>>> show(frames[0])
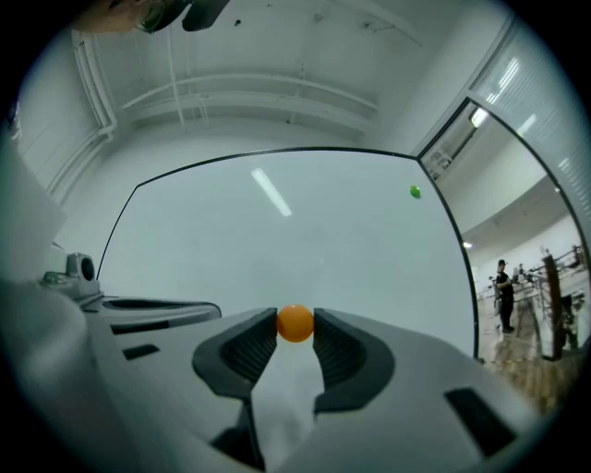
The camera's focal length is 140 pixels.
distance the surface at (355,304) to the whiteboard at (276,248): 6.0 inches
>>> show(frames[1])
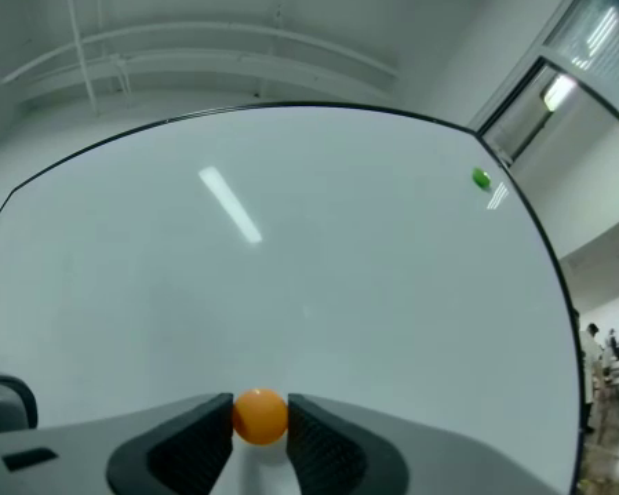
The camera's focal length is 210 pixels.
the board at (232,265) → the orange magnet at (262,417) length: 4.1 inches
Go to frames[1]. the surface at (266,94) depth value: 67.6 inches
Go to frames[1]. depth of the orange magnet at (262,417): 3.2 inches
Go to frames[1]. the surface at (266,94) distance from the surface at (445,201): 81.7 inches
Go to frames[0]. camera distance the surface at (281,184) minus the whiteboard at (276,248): 2.7 inches
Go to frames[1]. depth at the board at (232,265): 5.8 inches
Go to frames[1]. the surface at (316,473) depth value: 2.2 inches
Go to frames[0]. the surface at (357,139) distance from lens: 65.9 inches
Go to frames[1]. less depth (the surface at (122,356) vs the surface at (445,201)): The surface at (122,356)
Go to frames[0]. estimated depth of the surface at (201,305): 3.5 inches
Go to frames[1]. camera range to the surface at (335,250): 6.5 inches
